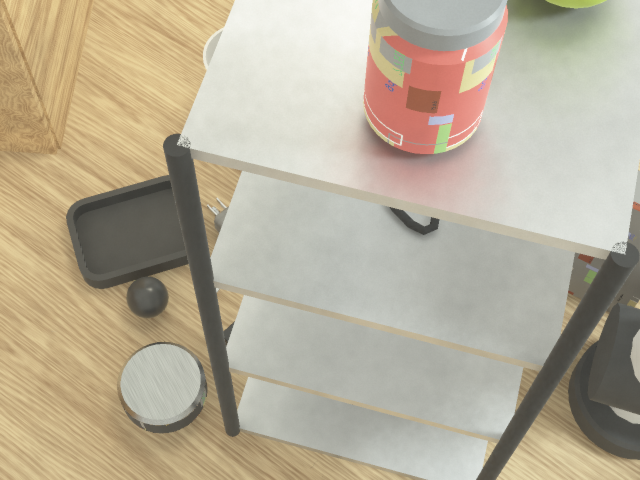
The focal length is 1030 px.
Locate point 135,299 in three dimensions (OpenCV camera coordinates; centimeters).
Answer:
(-18.4, 5.9, 102.8)

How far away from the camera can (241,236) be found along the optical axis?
717 mm

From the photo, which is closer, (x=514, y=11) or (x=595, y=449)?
(x=514, y=11)

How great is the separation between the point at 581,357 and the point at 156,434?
0.424 m

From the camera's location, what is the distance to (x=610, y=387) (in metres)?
0.912

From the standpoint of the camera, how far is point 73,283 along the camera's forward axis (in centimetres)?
107.7

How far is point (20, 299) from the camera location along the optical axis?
106.7cm

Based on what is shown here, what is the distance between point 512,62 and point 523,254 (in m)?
0.175

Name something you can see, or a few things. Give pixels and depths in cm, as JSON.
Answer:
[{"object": "tray", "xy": [127, 233], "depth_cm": 110.2}]

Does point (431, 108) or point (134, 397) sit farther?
point (134, 397)

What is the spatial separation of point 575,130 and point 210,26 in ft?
2.472

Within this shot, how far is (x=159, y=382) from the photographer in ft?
3.252

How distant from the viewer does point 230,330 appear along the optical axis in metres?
1.031

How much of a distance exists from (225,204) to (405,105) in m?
0.629

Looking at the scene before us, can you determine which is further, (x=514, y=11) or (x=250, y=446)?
(x=250, y=446)

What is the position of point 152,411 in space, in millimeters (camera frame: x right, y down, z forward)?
(-159, 163, 978)

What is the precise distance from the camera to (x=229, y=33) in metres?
0.590

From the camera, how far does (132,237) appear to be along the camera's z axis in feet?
3.608
